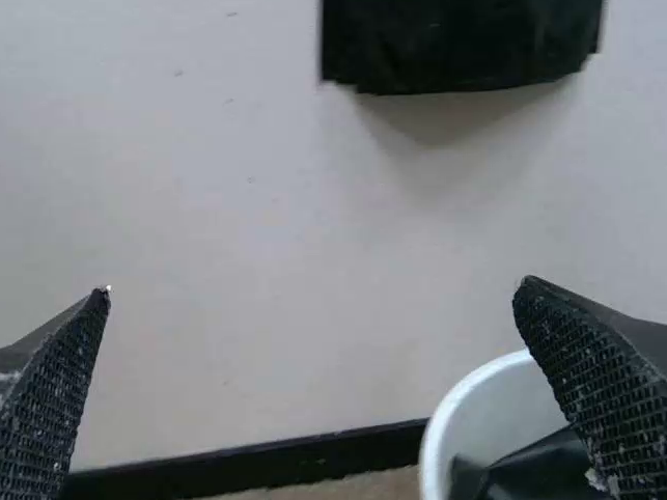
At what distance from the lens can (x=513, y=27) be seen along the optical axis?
52.4cm

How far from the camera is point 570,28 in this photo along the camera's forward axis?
561mm

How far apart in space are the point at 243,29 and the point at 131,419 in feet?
1.274

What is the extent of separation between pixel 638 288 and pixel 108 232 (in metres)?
0.671

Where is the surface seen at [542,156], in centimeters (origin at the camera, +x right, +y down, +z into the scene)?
(24.2, -8.3, 63.0)

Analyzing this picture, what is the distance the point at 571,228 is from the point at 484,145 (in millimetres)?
147

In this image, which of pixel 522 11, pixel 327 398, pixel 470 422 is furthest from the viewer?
pixel 327 398

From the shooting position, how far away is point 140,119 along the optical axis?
0.527 meters

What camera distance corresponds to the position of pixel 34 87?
0.496 metres

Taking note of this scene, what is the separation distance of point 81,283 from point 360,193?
33.7 centimetres

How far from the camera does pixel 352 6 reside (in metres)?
0.522

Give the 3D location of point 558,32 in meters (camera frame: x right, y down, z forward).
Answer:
(0.230, -0.169, 0.555)

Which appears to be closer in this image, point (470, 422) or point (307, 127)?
point (470, 422)

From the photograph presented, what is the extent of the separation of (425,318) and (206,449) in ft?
1.031

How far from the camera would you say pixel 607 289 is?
69.8cm

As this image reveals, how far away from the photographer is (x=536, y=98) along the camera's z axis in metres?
0.607

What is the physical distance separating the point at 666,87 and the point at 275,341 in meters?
0.508

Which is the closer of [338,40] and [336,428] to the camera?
[338,40]

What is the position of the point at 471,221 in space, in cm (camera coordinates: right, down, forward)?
(16.4, -2.6, 63.8)

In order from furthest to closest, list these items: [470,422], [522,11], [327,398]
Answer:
[327,398], [522,11], [470,422]

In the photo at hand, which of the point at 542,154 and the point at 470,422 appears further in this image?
the point at 542,154

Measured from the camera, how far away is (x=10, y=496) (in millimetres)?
81

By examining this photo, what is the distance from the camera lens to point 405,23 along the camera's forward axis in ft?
1.691
